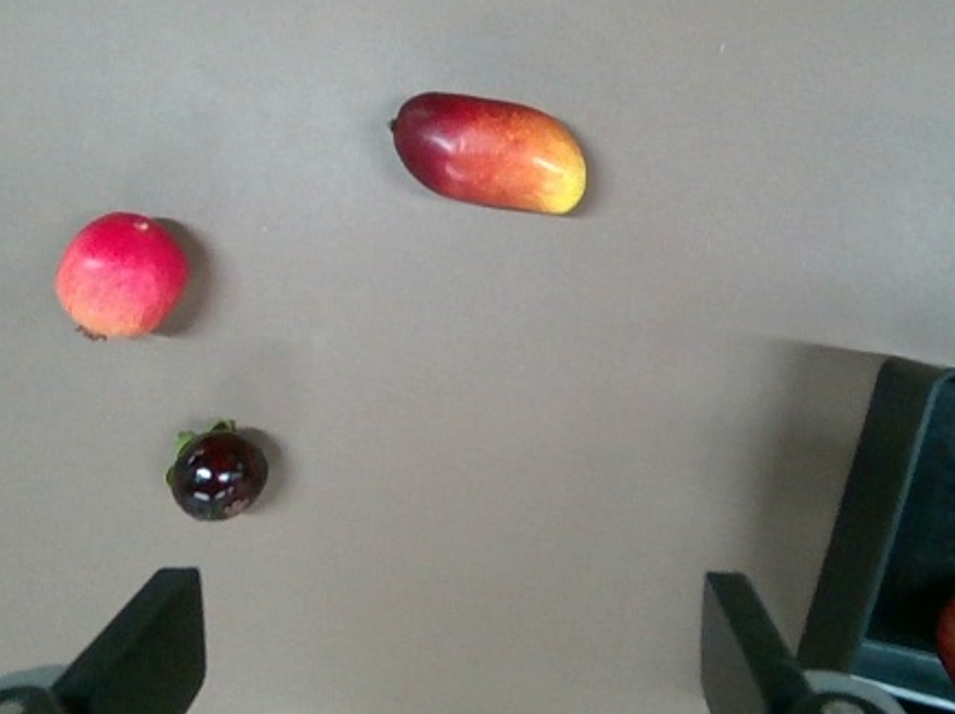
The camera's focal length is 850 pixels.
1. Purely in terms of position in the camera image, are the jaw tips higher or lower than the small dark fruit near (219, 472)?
lower
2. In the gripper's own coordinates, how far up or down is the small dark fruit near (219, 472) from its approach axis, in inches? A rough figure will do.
3 in down
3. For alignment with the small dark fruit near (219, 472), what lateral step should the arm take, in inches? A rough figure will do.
7 in left
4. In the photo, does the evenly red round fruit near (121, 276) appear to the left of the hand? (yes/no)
yes
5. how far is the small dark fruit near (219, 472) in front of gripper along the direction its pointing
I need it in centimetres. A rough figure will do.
about 38 cm
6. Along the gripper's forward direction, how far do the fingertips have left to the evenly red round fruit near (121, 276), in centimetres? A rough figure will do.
about 36 cm
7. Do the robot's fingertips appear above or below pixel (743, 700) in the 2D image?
above
